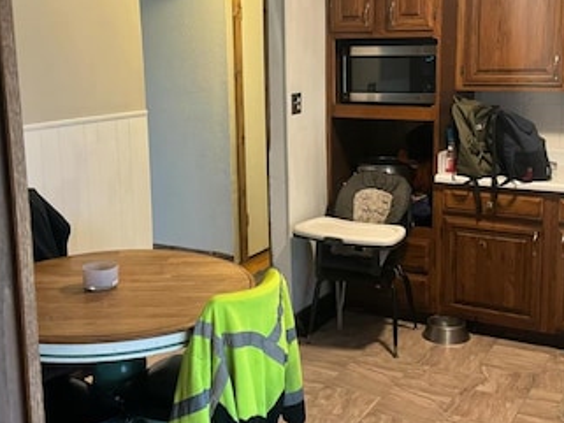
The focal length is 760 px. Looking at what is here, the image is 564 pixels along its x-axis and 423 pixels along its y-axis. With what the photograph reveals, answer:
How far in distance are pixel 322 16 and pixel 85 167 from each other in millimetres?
1529

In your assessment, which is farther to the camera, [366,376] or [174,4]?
[174,4]

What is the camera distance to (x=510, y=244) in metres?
3.92

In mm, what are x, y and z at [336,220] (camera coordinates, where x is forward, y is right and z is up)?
(4163, 299, -45)

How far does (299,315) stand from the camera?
4.27m

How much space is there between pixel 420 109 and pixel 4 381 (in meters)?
3.42

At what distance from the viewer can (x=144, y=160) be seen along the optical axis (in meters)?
4.39

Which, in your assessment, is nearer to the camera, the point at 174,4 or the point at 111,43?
the point at 111,43

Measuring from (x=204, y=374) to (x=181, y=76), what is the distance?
3.33 m

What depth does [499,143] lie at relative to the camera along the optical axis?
384cm

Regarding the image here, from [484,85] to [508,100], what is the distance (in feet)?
0.97

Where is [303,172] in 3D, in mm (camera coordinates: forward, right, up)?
(4180, 117, 214)

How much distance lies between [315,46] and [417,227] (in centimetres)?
115

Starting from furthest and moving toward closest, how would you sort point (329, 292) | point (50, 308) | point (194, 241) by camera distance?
1. point (194, 241)
2. point (329, 292)
3. point (50, 308)

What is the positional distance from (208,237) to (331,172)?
4.54ft

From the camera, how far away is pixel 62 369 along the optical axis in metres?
2.83

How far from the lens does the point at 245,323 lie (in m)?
2.32

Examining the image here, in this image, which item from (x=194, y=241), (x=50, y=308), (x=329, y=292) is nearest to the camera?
(x=50, y=308)

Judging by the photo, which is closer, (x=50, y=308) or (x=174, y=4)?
(x=50, y=308)

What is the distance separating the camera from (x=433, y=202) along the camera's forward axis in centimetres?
411

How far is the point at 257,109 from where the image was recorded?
5367 millimetres

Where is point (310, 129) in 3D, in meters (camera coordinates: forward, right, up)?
(4.21, 0.16, 0.46)

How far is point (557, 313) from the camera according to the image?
388cm
